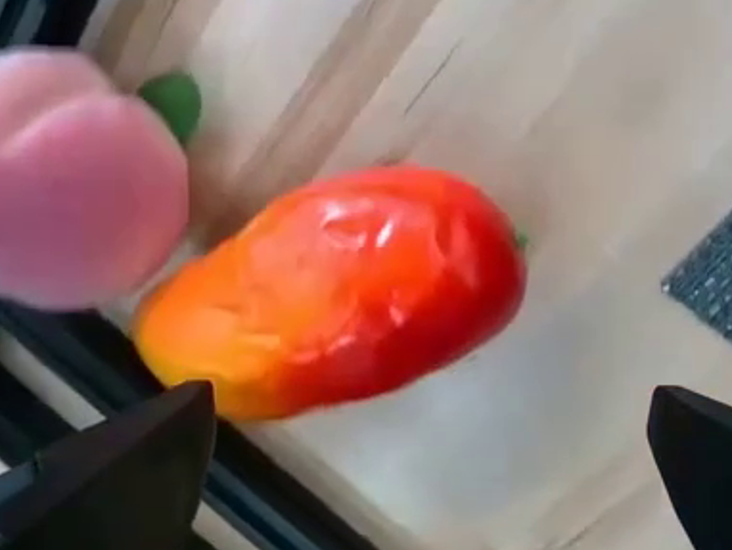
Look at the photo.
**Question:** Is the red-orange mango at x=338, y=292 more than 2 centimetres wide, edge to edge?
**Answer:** yes

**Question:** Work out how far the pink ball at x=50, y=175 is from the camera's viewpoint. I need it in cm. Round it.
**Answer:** Roughly 16 centimetres from the viewpoint.

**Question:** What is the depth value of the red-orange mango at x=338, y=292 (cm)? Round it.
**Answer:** About 15 centimetres.

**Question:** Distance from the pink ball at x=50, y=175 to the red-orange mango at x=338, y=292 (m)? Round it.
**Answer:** ~0.08 metres

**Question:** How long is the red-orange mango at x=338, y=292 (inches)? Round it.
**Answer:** Looks like 4 inches.

